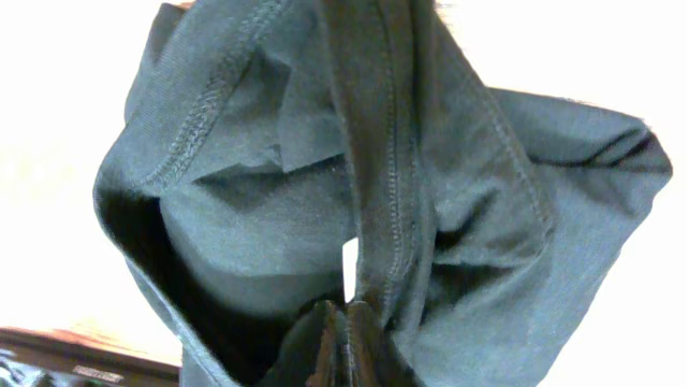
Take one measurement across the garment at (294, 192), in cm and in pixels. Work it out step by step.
True span ≈ 22.2 cm
Opposite edges: (94, 192), (655, 194)
Span in the image = √((655 − 94)² + (194 − 192)²) = 561 px
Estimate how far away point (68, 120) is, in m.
0.199
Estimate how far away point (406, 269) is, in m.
0.126
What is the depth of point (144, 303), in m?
0.277
